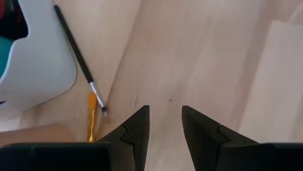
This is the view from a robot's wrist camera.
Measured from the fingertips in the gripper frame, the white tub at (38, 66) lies ten centimetres left, three centimetres up and two centimetres forward.
